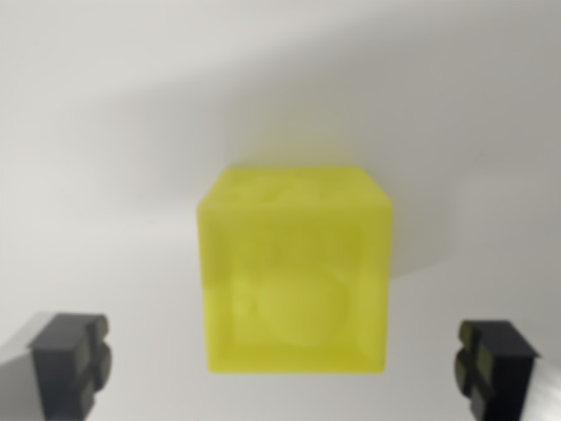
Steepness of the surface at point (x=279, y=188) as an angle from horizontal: 88 deg
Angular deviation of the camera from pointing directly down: 16 deg
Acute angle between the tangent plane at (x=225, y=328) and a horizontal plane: 10 deg
